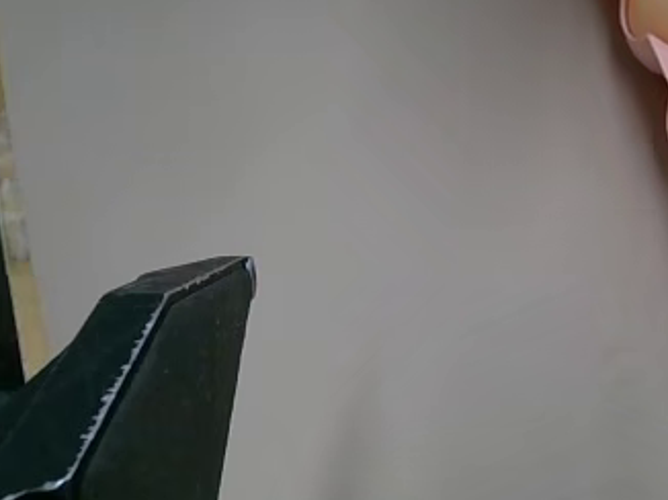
The depth of the spot at x=582, y=158 is 27 centimetres.
Along the camera's viewing axis, the spot at x=666, y=199 is 26 centimetres out.
In this image, the depth of the spot at x=21, y=17 is roughly 27 centimetres.
Of the spot at x=423, y=355 and the spot at x=642, y=117, the one sitting further away is the spot at x=642, y=117.
From where the picture was taken, the spot at x=634, y=191 is about 26 centimetres away.
The vector from the spot at x=582, y=158 to the spot at x=634, y=191 has a length of 2 centimetres.
Along the camera's viewing axis, the spot at x=15, y=99 is 26 centimetres out.
